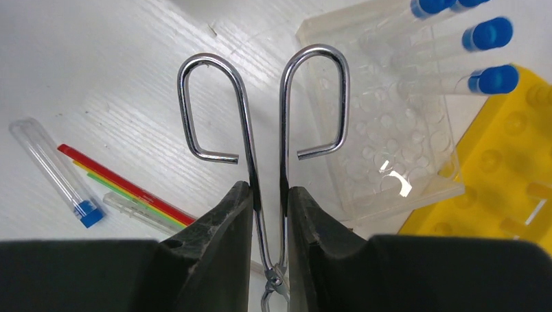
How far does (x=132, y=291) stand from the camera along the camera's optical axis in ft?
0.107

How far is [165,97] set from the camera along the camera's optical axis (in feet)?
0.660

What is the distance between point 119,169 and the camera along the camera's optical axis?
0.680 feet

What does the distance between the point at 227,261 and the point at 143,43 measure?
0.567 feet

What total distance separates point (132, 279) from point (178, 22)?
196 millimetres

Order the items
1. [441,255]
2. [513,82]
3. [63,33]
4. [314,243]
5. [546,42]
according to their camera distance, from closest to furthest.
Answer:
[441,255] → [314,243] → [513,82] → [63,33] → [546,42]

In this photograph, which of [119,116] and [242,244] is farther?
[119,116]

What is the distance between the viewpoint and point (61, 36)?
18.9 cm

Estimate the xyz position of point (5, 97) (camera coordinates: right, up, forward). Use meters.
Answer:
(-0.179, 0.039, 0.193)

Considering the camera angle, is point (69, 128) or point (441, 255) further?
point (69, 128)

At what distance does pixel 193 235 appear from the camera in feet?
0.265

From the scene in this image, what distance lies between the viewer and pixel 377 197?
22.6 cm

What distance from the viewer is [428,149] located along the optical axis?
0.729 ft

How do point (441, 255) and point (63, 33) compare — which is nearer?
point (441, 255)

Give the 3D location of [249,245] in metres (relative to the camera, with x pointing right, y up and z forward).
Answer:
(-0.012, -0.041, 0.137)

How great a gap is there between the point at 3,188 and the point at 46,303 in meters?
0.241

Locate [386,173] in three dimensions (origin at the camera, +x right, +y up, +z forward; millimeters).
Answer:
(83, -13, 223)

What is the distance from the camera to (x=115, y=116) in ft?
0.659

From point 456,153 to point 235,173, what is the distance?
6.54 inches

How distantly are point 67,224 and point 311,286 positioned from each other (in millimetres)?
212

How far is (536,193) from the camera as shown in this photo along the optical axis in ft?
0.707

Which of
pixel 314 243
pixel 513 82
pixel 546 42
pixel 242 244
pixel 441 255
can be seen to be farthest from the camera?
pixel 546 42

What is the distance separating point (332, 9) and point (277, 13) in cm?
3.8
